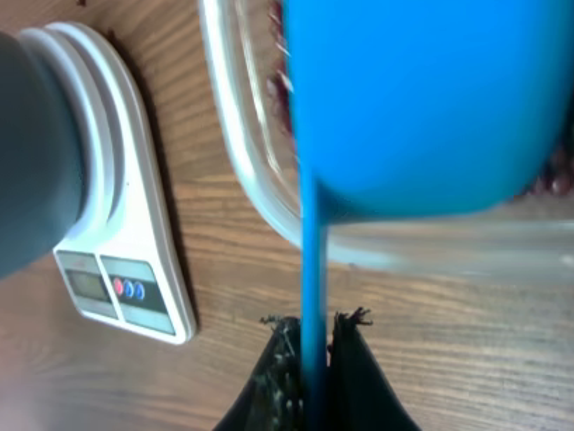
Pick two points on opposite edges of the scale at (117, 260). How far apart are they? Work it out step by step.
Physical span ≈ 21.6 cm
Edges: (62, 23), (135, 332)
Span in pixels = √((135 - 62)² + (332 - 23)²) = 318 px
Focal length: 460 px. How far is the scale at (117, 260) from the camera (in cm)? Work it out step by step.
Depth = focal length · physical span / span in pixels = 460 · 21.6 / 318 = 31.2 cm
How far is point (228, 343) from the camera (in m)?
0.29
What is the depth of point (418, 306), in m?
0.20
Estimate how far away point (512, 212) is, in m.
0.11
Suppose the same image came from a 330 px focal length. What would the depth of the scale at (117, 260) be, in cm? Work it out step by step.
Depth = focal length · physical span / span in pixels = 330 · 21.6 / 318 = 22.4 cm
